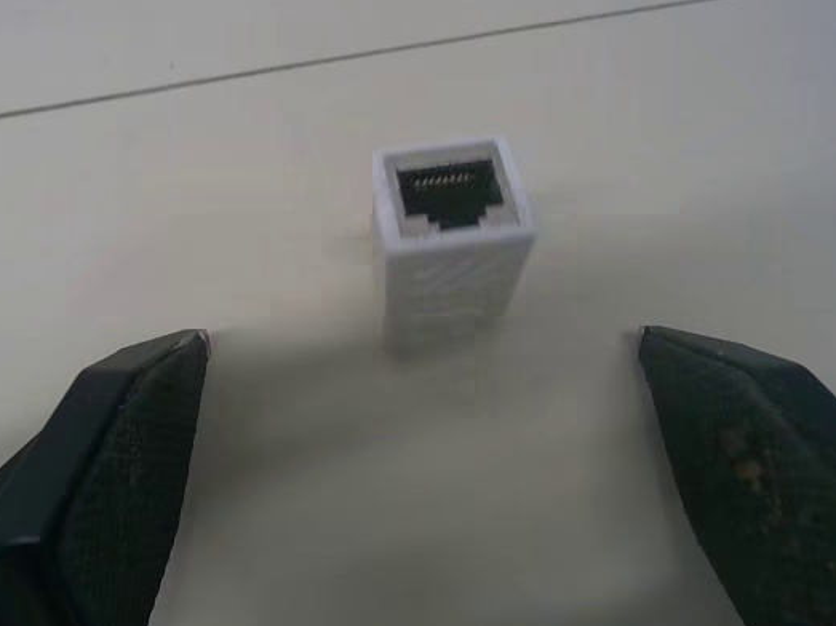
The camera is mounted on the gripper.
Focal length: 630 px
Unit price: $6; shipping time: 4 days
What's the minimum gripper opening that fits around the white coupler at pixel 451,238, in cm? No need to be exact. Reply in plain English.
About 2 centimetres, judging by the image.
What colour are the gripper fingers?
The gripper fingers are black.
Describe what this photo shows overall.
A small block-shaped connector with a socket opening on top stands on a pale, smooth surface. Two dark gripper fingers reach in from the lower left and lower right corners. A thin dark line runs across the surface near the top.
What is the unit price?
The unit price is $6.
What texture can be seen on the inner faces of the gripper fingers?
Fine ridges or a grid-like texture
